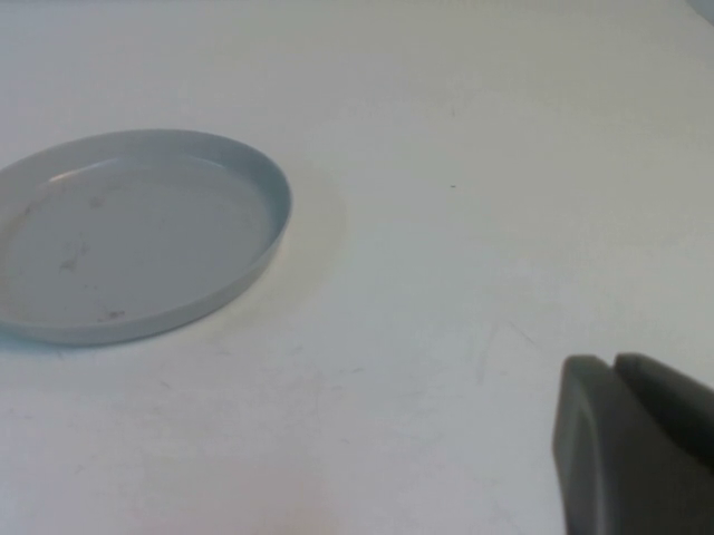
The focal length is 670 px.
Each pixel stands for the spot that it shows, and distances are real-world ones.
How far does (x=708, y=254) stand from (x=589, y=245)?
6.9 centimetres

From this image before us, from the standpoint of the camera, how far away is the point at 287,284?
38.3 centimetres

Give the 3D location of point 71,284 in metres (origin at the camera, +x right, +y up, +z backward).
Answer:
(-0.157, -0.002, -0.379)

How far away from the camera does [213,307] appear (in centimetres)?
36.0

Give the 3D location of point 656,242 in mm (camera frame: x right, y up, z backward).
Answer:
(184, 24, -416)

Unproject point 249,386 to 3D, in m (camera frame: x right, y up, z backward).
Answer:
(-0.051, -0.050, -0.325)

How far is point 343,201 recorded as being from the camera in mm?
450

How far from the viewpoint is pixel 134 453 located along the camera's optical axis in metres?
0.30

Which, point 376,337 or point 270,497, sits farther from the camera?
point 376,337

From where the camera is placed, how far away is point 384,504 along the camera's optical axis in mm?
278

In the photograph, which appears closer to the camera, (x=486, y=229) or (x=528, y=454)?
(x=528, y=454)

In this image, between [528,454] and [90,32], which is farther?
[90,32]

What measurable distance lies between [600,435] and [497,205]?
36.7 centimetres

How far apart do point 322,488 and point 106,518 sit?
87mm

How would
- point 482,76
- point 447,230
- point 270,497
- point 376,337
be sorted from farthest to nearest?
point 482,76
point 447,230
point 376,337
point 270,497

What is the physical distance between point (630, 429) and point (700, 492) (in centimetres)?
1.5

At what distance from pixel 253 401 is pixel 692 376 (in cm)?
21.2

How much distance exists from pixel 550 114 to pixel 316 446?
36.8 centimetres

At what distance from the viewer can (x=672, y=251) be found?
409mm

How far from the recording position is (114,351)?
1.126 ft

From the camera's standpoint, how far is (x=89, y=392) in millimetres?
322

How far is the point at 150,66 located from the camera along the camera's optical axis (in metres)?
0.62

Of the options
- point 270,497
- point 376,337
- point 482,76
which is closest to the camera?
point 270,497
